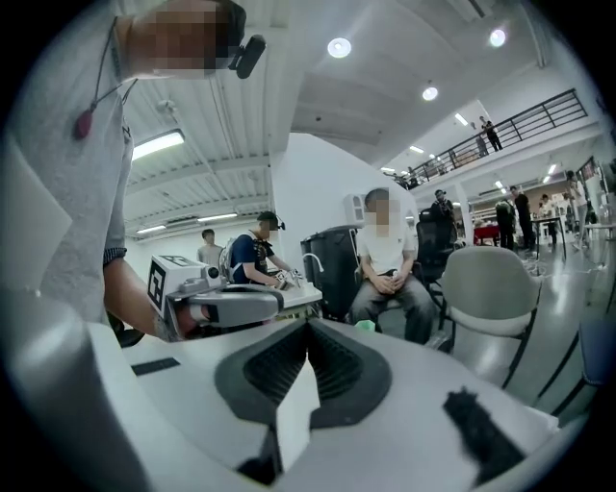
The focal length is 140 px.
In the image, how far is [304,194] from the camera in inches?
108.08

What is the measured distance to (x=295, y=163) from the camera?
2745mm

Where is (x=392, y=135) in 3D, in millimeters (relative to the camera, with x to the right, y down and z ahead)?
(3713, -4903, 5047)

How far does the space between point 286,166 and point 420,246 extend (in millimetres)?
2110

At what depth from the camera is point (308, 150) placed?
112.86 inches

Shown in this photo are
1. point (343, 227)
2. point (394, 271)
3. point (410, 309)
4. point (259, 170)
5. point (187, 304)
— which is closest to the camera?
point (187, 304)

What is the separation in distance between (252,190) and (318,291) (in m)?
3.174

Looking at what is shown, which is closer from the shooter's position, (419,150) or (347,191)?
(347,191)

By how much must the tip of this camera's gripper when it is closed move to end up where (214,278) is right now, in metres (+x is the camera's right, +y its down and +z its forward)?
(-0.142, -0.001, 0.095)

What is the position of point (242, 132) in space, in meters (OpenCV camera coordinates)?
(-0.909, -1.538, 1.567)

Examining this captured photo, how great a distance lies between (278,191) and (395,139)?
21.737 ft

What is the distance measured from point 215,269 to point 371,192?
1.181m

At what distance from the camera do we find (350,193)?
2880mm

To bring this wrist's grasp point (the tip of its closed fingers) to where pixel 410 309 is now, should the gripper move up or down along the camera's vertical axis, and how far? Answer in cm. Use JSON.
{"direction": "down", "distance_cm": 27.5}

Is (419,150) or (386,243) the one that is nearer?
(386,243)

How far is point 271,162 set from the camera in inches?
72.94

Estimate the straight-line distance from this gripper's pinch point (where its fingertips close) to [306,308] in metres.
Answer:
1.202

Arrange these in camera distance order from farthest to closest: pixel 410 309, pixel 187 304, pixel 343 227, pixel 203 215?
pixel 203 215 > pixel 343 227 > pixel 410 309 > pixel 187 304

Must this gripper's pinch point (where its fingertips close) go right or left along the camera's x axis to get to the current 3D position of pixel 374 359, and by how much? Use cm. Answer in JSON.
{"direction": "right", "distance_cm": 4.1}

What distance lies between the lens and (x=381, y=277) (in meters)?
0.873

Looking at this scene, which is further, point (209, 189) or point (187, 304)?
point (209, 189)

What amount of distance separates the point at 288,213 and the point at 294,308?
1.216 m

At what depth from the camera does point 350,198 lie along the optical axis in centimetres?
280.8

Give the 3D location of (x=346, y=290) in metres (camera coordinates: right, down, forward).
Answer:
(0.392, 0.484, 1.479)

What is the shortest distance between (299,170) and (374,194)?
2175 millimetres

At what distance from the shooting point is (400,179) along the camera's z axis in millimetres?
5671

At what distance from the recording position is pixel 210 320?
0.483ft
